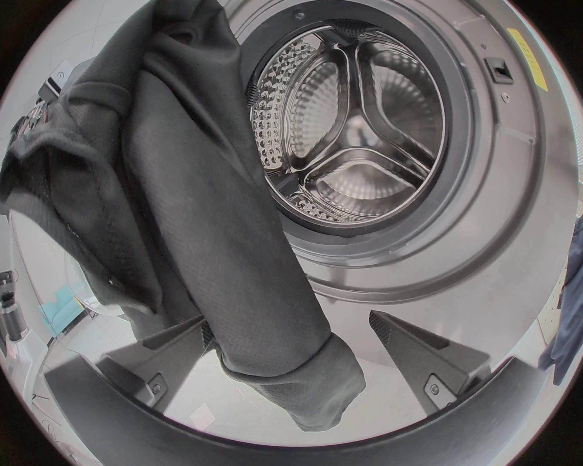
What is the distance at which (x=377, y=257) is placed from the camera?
0.521 ft

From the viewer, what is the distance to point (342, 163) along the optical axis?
402 mm

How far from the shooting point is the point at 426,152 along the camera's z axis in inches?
10.57

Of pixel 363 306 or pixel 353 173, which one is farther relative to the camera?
pixel 353 173

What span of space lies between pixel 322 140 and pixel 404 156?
218 mm

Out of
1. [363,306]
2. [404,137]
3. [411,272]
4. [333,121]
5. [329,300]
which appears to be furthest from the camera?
[333,121]

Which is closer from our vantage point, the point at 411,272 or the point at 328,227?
the point at 411,272

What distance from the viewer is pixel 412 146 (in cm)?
27.8

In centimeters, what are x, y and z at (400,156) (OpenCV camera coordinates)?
(25.5, -18.0, 30.5)

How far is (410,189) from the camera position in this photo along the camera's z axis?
1.080 ft

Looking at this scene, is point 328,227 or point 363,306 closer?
point 363,306

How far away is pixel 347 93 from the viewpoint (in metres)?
0.289

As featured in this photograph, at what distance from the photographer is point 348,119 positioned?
0.322 meters

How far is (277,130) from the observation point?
43.1 centimetres

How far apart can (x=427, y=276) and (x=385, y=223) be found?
84 millimetres

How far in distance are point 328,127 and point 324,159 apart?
0.091 metres

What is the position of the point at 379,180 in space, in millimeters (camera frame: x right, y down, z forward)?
(228, -137, 366)

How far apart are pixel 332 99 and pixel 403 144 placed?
208 mm

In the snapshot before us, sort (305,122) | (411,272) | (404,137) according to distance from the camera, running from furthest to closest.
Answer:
(305,122) → (404,137) → (411,272)

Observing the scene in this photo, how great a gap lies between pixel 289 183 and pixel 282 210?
200 millimetres

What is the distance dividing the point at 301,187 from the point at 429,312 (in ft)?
1.526

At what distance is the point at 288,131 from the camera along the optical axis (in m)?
0.444

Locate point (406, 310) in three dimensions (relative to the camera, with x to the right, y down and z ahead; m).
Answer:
(0.142, 0.096, 0.157)
